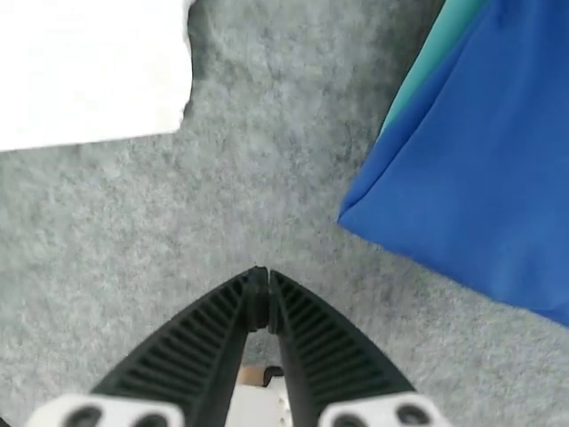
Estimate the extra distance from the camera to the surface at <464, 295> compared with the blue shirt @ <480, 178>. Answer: roughly 0.087 m
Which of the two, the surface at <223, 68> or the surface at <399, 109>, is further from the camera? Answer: the surface at <223, 68>
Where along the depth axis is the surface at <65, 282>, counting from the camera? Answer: roughly 0.249 m
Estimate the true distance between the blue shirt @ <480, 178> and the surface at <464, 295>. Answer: roughly 0.113 m
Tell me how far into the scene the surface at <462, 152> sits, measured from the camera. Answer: roughly 0.160 m
